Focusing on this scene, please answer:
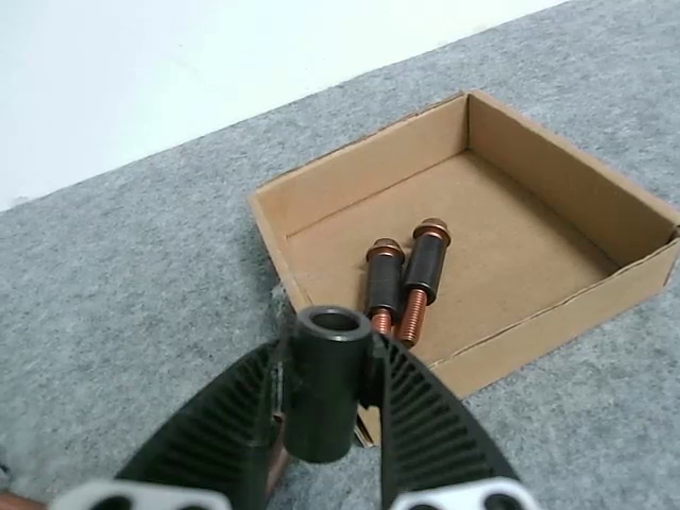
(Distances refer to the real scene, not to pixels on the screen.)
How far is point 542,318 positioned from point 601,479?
0.059 metres

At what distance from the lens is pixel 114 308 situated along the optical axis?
11.75 inches

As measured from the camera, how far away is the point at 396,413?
3.78 inches

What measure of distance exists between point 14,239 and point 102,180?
0.084m

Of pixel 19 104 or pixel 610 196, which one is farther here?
pixel 19 104

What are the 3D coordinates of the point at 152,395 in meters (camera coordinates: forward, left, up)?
(0.244, 0.101, -0.071)

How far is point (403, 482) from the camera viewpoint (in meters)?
0.079

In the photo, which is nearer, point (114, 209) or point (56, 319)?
point (56, 319)

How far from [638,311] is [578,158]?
7.5 centimetres

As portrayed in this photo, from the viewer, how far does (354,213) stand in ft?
0.993

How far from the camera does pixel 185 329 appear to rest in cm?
27.1

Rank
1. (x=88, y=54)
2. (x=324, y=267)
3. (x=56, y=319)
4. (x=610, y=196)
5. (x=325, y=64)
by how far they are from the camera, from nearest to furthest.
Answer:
1. (x=610, y=196)
2. (x=324, y=267)
3. (x=56, y=319)
4. (x=88, y=54)
5. (x=325, y=64)

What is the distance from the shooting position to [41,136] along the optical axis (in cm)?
40.2

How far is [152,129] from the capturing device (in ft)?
1.391

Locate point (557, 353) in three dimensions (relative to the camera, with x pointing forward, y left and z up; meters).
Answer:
(0.208, -0.089, -0.042)

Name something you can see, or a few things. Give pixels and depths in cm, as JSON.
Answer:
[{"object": "sleeve", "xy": [327, 393], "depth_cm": 11.7}, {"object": "box", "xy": [352, 182], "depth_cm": 29.8}]

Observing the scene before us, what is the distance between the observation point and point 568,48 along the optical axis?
0.390 meters

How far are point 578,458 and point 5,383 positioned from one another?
299 millimetres
